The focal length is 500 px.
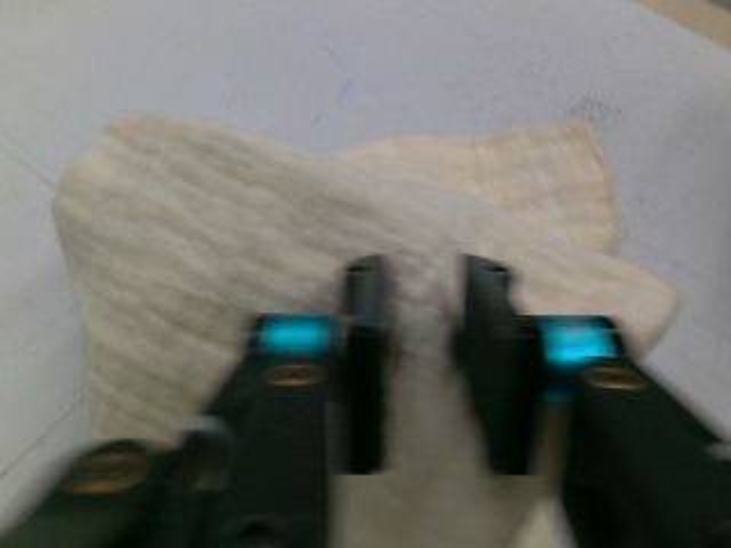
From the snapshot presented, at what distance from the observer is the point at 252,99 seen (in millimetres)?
213

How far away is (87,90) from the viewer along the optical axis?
0.660ft

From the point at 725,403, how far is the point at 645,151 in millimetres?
123

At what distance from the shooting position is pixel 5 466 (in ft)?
0.42

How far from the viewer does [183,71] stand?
21.6 centimetres

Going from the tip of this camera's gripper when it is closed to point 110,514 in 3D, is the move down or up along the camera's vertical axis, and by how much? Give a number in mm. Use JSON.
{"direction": "down", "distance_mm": 16}

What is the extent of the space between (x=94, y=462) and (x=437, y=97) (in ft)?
0.71

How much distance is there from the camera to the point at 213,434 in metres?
0.06

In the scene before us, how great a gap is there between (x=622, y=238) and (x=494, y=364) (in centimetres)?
14.9

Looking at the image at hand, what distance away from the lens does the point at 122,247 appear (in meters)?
0.13

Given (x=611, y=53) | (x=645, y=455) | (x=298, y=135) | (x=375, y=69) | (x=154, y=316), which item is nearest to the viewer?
(x=645, y=455)

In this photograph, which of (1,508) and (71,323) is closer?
(1,508)

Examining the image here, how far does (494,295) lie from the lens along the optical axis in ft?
0.29

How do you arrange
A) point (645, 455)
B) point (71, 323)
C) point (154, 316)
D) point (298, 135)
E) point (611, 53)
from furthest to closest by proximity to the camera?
point (611, 53) > point (298, 135) > point (71, 323) > point (154, 316) > point (645, 455)

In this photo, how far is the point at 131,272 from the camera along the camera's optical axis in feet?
0.41

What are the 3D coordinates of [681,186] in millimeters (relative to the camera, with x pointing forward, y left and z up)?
(226, -147, 41)

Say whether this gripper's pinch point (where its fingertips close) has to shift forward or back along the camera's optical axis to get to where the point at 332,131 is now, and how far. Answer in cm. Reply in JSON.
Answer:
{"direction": "forward", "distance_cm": 9.7}

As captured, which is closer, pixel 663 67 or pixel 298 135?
pixel 298 135

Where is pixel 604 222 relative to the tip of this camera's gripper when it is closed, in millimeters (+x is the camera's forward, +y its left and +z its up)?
(85, -85, 28)

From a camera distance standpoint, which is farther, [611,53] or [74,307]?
[611,53]

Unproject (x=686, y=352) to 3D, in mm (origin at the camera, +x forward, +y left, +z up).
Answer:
(177, -117, -29)

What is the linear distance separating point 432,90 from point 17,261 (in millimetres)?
182

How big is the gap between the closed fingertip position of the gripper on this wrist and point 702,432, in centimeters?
6.3

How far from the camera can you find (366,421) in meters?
0.08

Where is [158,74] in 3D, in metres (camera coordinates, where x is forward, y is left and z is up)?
(0.212, 0.088, 0.085)

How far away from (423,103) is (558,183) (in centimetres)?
7.1
